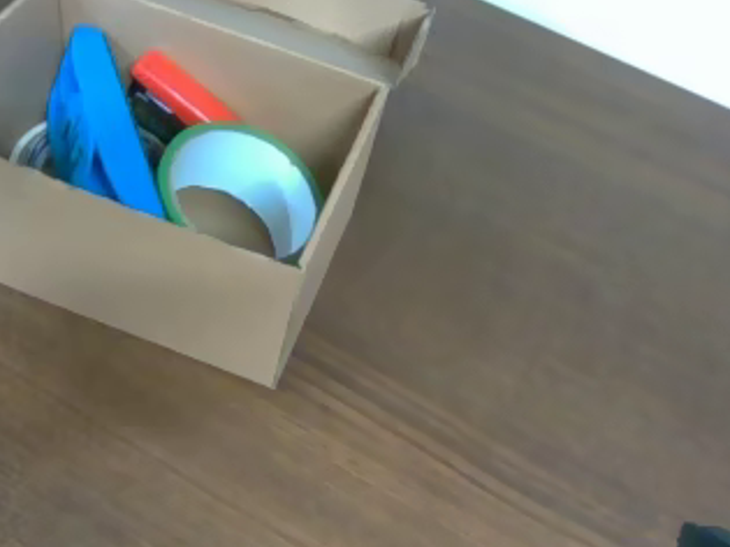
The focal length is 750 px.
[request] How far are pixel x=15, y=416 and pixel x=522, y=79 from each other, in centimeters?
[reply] 44.0 cm
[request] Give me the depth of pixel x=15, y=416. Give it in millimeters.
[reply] 344 mm
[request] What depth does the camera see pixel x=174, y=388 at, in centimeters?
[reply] 37.1 cm
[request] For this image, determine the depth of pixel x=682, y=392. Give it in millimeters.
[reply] 441 mm
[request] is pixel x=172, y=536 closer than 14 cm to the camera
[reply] no
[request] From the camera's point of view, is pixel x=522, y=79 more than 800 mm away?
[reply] no
